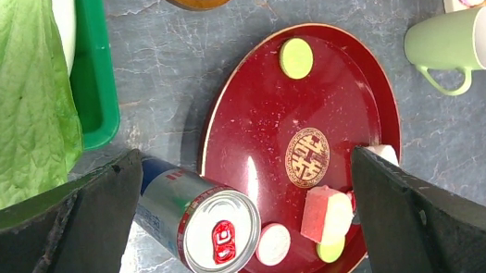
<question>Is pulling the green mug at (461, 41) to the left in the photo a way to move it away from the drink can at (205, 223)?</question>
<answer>no</answer>
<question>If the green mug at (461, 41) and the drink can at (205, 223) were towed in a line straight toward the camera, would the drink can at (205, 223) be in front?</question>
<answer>yes</answer>
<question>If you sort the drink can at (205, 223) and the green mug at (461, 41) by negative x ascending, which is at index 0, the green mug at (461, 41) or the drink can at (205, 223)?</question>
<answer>the green mug</answer>
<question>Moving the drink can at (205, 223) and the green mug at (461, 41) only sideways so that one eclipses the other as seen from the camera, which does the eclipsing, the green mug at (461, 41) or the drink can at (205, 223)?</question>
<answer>the drink can</answer>
